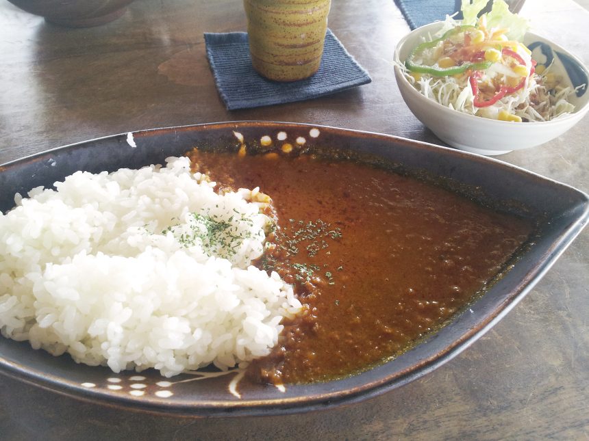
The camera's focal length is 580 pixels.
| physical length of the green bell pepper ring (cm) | 5.9 |
